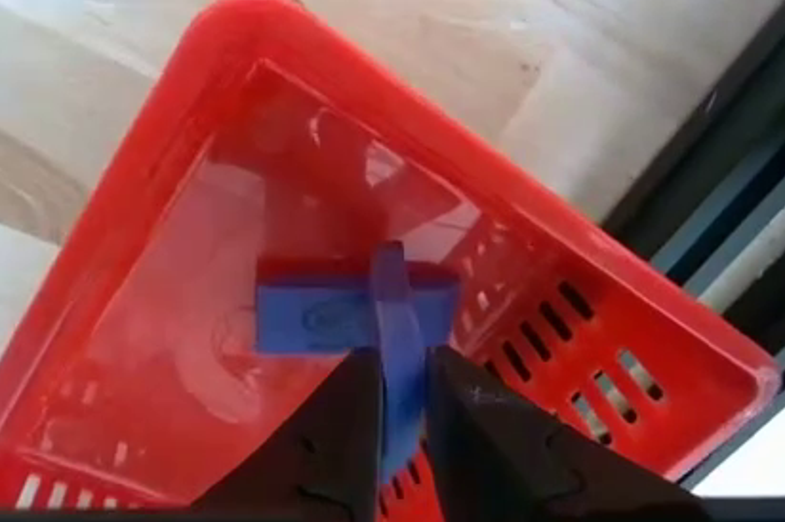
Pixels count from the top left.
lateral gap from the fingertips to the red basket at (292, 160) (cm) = 2 left
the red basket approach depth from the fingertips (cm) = 3
